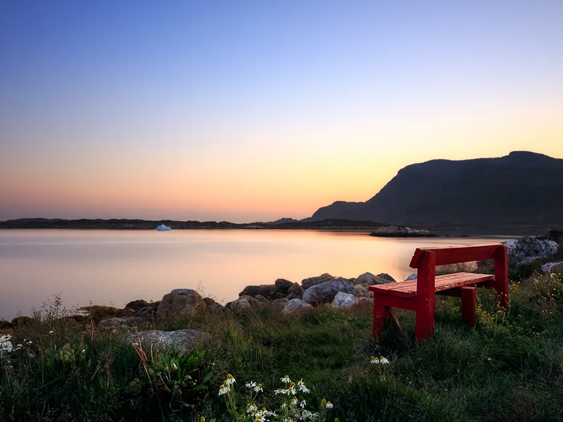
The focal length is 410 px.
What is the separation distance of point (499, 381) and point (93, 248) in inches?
1938

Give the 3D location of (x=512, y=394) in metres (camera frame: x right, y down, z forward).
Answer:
(2.22, 1.78, 4.23)

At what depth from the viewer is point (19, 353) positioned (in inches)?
199

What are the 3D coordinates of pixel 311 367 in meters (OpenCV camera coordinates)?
(0.41, 2.18, 5.90)

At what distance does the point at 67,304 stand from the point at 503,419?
17.1 meters

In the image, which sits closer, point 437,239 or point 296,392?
point 296,392

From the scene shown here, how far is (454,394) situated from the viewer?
4182 mm

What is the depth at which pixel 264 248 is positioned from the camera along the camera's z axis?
47.8 meters

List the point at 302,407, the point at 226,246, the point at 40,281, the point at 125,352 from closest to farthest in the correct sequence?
the point at 302,407, the point at 125,352, the point at 40,281, the point at 226,246

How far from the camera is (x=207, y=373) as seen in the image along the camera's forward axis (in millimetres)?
4628

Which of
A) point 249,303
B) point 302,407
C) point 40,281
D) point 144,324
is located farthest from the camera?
point 40,281

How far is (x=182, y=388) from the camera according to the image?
440 cm

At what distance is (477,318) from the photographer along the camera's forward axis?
6943mm

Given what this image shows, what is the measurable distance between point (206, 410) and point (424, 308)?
310 cm

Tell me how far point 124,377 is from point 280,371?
6.54 feet

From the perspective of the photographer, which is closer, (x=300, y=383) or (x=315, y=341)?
(x=300, y=383)

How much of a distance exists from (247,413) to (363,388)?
3.64ft

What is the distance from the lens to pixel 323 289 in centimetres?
1389

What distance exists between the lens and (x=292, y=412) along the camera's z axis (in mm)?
3417

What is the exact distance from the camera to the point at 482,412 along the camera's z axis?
406 centimetres

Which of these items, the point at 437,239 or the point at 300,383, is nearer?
the point at 300,383

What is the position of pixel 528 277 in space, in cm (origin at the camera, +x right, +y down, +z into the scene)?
(745, 200, 1310)

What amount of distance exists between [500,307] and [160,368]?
19.2ft
